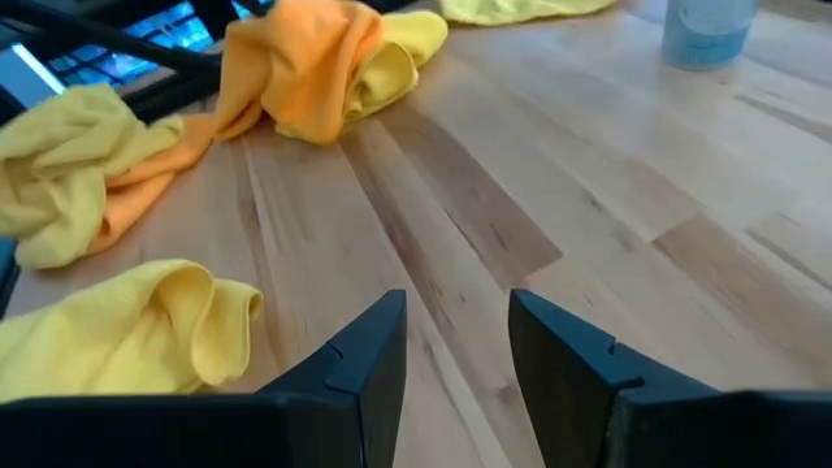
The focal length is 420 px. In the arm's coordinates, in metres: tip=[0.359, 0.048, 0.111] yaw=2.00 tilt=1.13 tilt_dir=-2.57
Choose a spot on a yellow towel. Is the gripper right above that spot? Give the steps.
Yellow towel: at (146, 336)
Going straight down, the gripper lands at: (520, 448)
Gap right in the picture ≈ -0.213 m
Gap up in the picture ≈ 0.069 m
Picture right, in the arm's axes = (cos(yaw), sin(yaw)) = (cos(2.00), sin(2.00)) = (-0.416, 0.909)
Picture up, in the arm's axes = (-sin(yaw), cos(yaw)) = (-0.909, -0.416)
Move = gap right × picture right + gap up × picture up = -0.213 × (-0.416, 0.909) + 0.069 × (-0.909, -0.416) = (0.026, -0.222) m
Goal = tip + move = (0.359, 0.048) + (0.026, -0.222) = (0.385, -0.174) m
Distance to move = √(0.026² + (-0.222)²) = 0.224 m
Lined up (within 0.02 m)? 0.224 ≥ 0.02, so no
